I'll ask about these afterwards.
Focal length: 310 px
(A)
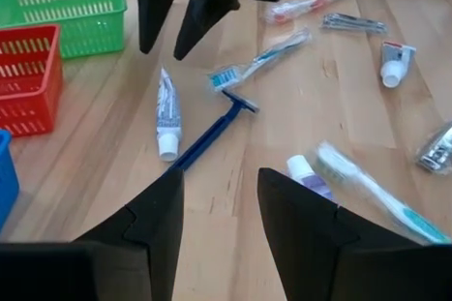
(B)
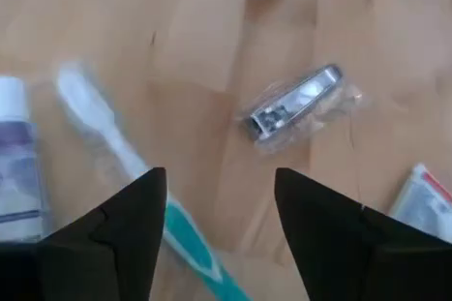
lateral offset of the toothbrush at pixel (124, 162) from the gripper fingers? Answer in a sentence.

The side-to-side move that centers the gripper on the toothbrush at pixel (124, 162) is 3.9 cm to the left.

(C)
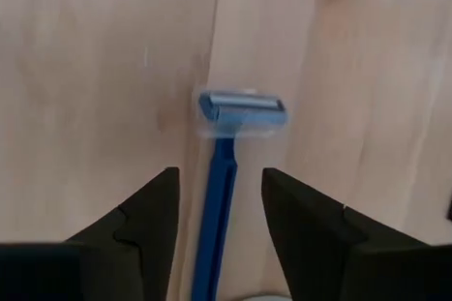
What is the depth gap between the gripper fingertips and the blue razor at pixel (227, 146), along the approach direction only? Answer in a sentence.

Along where the gripper points, the separation between its tips and the blue razor at pixel (227, 146) is 3.6 cm.

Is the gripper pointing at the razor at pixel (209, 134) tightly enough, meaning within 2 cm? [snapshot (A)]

no

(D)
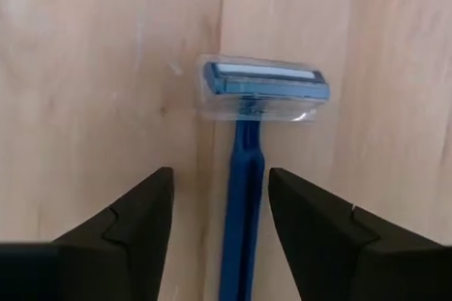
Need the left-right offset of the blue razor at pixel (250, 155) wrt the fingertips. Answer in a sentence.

Lining my fingers up with the blue razor at pixel (250, 155) takes a sideways move of 0.9 cm to the right.

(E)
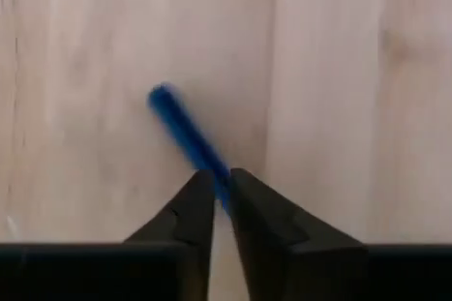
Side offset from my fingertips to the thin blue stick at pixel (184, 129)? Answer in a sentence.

Taken left-right from the claw, the thin blue stick at pixel (184, 129) is located 1.4 cm to the left.

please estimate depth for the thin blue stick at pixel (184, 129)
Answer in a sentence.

The thin blue stick at pixel (184, 129) sits 12.6 cm from the camera.

